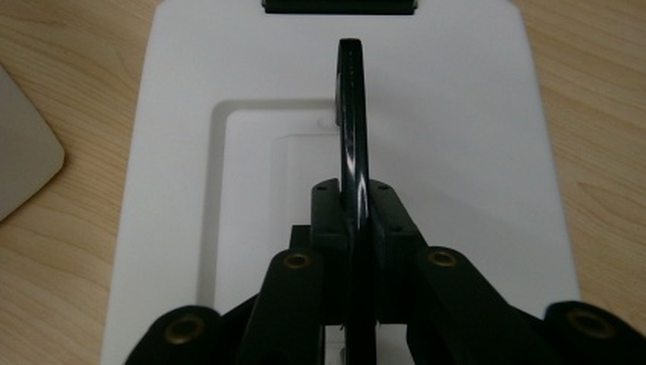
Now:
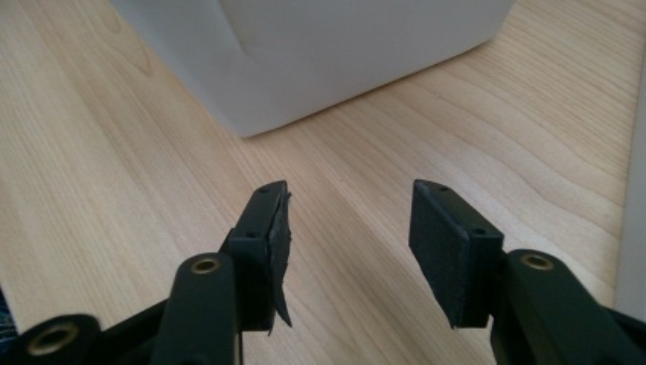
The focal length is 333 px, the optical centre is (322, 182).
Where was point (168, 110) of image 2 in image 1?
out of view
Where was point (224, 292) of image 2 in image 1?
on the gripper
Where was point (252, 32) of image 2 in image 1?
out of view
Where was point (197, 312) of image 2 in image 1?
on the gripper
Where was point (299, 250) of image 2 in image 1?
out of view
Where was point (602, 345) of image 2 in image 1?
on the gripper
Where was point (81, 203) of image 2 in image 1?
out of view
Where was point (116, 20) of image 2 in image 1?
out of view
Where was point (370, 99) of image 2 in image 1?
out of view
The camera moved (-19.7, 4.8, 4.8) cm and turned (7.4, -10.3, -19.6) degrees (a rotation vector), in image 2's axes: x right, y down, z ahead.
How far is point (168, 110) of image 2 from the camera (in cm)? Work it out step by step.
In image 1: out of view, so can't triangulate
Estimated depth ≈ 19.1 cm
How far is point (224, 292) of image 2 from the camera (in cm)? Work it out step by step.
In image 1: it moves with the camera, so can't triangulate
Estimated depth ≈ 6.0 cm
